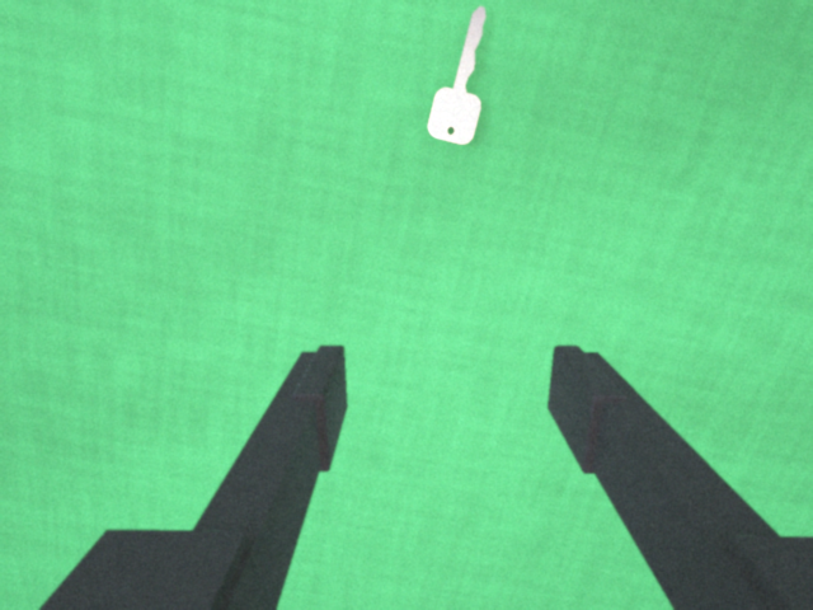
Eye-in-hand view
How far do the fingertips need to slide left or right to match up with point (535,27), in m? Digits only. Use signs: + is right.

+0.04

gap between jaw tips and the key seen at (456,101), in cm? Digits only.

12

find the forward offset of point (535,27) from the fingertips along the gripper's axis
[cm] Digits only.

9

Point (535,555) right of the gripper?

yep

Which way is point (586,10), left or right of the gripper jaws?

right

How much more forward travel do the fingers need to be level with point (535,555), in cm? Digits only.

9

